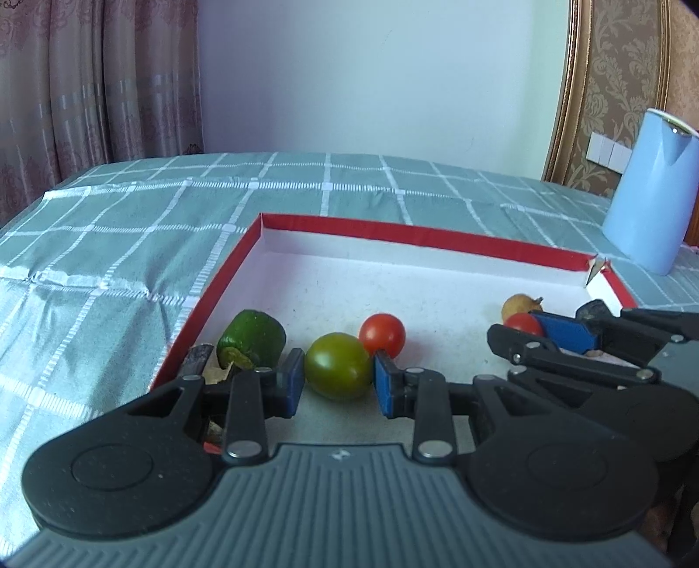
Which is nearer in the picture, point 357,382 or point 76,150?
point 357,382

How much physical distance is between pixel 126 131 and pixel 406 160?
0.78 meters

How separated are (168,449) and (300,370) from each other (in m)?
0.07

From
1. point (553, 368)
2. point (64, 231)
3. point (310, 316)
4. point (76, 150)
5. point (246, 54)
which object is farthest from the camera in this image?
point (246, 54)

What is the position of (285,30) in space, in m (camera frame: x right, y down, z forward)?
(-0.178, -0.799, 0.824)

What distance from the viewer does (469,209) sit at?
1.231ft

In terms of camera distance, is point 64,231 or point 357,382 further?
point 64,231

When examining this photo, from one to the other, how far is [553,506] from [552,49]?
112.3 cm

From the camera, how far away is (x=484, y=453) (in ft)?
0.18

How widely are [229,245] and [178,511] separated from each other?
0.831 ft

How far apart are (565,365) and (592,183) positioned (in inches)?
39.31

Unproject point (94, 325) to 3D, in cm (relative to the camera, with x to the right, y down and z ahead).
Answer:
(-17.5, 3.4, 18.1)

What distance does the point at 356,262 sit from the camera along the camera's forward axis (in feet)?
0.85

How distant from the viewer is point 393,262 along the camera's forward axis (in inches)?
10.19

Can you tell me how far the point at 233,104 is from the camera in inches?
39.72

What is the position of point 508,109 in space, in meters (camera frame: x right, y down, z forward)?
(0.518, -0.516, 0.808)

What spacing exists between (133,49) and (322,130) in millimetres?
680

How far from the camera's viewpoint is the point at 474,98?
0.82 metres

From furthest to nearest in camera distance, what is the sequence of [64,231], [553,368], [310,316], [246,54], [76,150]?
[246,54] > [76,150] > [64,231] > [310,316] > [553,368]

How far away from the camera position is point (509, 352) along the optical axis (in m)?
0.16

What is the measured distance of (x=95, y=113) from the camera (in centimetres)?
59.7

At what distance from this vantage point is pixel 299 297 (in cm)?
22.3

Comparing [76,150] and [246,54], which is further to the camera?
[246,54]
